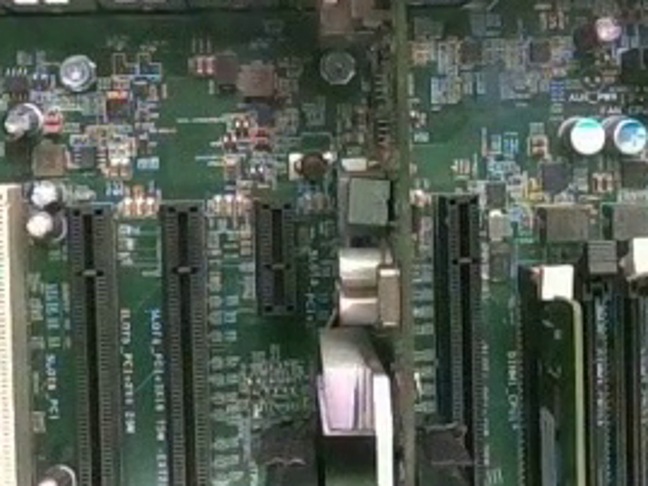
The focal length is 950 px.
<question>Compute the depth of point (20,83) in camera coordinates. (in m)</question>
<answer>Approximately 0.208 m</answer>
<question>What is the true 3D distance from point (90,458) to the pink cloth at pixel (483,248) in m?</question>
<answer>Pink cloth not visible</answer>
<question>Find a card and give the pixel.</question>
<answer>(360,383)</answer>
